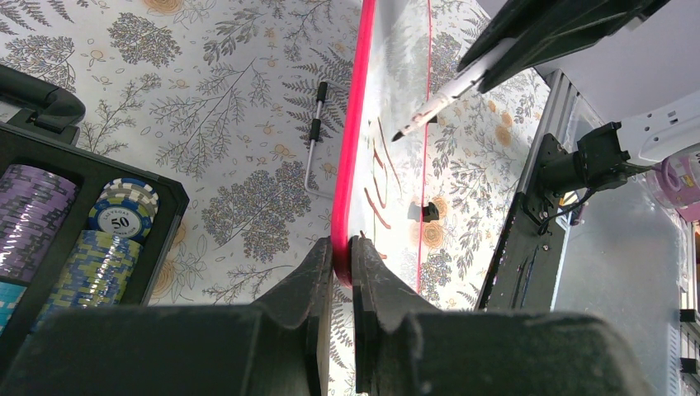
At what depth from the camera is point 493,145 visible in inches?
23.10

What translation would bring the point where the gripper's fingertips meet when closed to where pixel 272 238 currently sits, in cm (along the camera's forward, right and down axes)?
(21.1, -7.8, 1.8)

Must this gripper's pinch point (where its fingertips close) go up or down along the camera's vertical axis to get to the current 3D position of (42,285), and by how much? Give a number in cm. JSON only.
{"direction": "down", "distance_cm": 3.5}

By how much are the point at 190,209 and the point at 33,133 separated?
12.4 centimetres

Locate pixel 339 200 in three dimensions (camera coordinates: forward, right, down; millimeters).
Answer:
(136, -5, -1)

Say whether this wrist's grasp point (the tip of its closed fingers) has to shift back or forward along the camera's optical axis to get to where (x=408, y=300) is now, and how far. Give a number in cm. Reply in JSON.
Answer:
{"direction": "back", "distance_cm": 6.9}

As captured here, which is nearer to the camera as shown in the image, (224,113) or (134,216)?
(134,216)

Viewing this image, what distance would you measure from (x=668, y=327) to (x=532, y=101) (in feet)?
1.762

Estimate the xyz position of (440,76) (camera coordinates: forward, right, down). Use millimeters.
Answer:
(569, 143, -202)

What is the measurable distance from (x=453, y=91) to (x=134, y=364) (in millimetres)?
186

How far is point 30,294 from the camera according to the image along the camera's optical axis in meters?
0.219

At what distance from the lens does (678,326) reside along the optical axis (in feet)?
2.399

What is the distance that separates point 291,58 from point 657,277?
86.1 cm

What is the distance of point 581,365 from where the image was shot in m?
0.030

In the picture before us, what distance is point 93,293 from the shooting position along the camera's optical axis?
0.224 m

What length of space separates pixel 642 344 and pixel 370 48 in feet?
2.609

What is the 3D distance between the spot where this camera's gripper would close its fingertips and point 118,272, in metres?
0.180

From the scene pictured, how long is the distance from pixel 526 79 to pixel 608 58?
0.196 m

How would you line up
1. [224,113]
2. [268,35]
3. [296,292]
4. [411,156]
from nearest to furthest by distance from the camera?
[296,292], [224,113], [268,35], [411,156]

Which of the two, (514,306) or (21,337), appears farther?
(514,306)

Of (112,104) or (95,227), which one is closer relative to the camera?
(95,227)

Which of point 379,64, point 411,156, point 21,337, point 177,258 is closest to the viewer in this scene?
point 379,64

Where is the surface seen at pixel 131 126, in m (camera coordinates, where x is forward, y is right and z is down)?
(0.323, -0.202, -0.069)

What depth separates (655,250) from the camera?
777 mm

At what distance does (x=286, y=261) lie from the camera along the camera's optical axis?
0.361 meters

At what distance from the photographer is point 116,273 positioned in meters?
0.235

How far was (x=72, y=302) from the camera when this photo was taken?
0.217 meters
